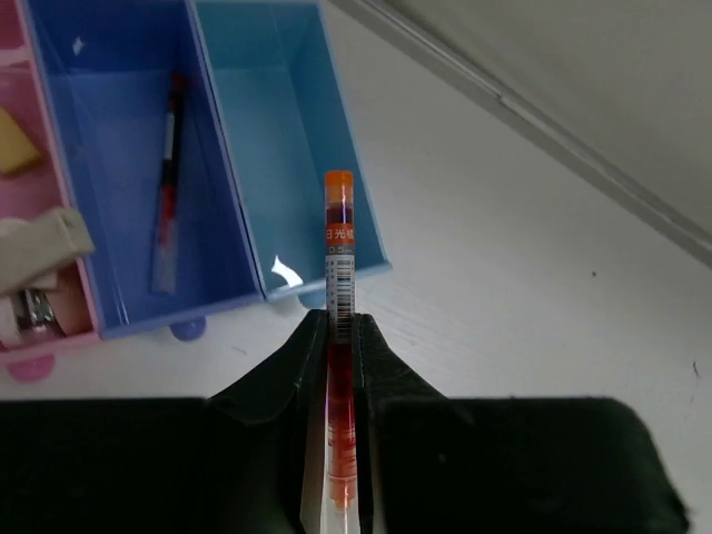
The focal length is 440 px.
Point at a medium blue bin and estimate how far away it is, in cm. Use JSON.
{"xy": [109, 55], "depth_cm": 25.4}
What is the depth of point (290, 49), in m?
0.293
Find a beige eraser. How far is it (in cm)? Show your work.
Position in the image: (46, 245)
Edges: (25, 226), (49, 271)
Apparent size = √((49 − 25)² + (271 − 226)²) = 51 px
Physical size ≈ 2.1 cm
Depth = focal length × physical size / apparent size = 440 × 2.1 / 51 = 18.1 cm
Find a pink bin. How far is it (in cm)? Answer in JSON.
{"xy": [36, 191], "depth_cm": 24.8}
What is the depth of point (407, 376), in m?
0.089
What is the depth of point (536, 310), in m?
0.379
